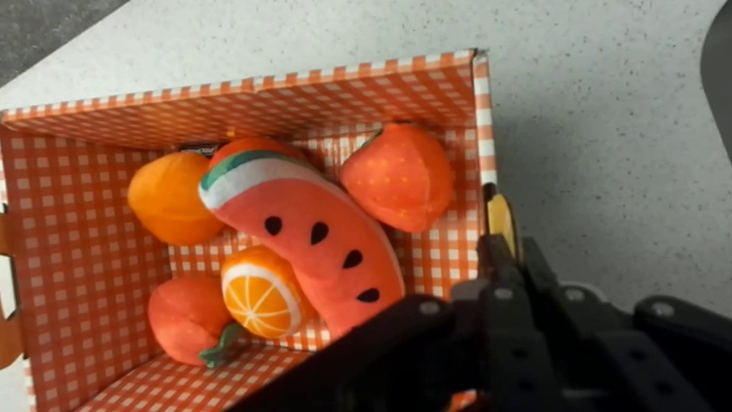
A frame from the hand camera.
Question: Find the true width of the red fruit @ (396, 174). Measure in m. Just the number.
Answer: 0.048

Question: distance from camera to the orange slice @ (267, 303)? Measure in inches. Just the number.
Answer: 10.9

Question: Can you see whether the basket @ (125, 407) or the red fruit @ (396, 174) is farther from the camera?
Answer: basket

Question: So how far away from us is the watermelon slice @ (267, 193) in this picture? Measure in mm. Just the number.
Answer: 229

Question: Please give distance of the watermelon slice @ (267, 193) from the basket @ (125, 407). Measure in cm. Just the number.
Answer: 16.5

